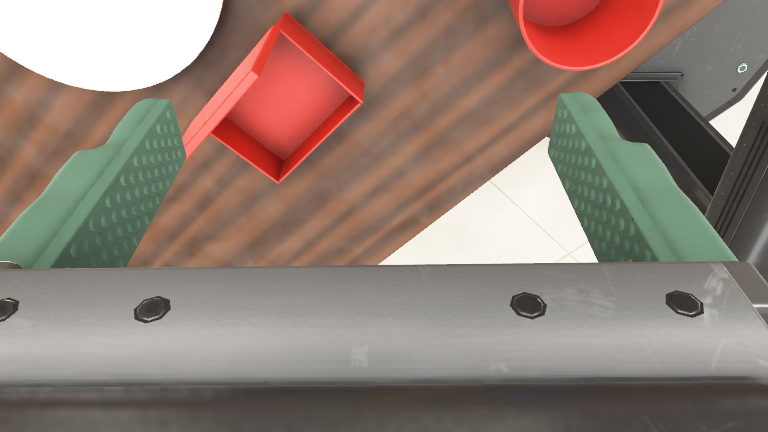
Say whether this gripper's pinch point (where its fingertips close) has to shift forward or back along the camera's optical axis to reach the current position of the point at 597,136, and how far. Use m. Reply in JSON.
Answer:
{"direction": "back", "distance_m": 0.027}

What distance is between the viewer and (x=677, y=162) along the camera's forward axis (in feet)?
2.633

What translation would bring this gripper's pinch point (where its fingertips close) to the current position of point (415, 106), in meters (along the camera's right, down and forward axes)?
(0.038, -0.085, 0.393)

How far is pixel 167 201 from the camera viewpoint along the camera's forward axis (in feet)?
2.065

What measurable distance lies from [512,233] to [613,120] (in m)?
0.692

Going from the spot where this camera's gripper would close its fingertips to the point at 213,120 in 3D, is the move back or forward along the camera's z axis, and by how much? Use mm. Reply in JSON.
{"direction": "forward", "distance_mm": 243}

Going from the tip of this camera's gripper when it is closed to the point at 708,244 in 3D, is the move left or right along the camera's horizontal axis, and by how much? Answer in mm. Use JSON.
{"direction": "right", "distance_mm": 66}

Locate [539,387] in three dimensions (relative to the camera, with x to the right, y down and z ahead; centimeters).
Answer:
(1.8, 2.0, 6.2)

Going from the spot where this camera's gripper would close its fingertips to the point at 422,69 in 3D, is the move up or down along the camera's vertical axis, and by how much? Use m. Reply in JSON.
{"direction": "up", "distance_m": 0.117}

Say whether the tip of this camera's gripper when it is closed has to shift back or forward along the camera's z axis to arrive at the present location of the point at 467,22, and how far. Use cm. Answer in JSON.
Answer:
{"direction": "forward", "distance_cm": 34.0}

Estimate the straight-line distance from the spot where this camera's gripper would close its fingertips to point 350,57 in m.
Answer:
0.384

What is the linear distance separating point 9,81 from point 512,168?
3.871ft

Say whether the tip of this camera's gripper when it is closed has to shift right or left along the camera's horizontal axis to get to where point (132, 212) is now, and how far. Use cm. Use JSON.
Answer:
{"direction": "left", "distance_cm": 5.6}

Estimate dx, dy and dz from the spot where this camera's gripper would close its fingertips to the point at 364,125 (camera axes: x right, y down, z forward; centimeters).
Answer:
(-1.5, -6.8, 40.6)

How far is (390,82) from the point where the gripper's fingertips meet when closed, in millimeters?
392

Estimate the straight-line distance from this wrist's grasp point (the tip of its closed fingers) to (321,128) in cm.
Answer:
39.8

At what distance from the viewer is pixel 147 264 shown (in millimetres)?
690

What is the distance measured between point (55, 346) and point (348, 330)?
37 mm

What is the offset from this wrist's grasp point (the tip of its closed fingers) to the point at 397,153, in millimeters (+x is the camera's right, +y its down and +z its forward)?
(20, -41, 427)

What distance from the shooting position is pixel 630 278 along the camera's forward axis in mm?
76
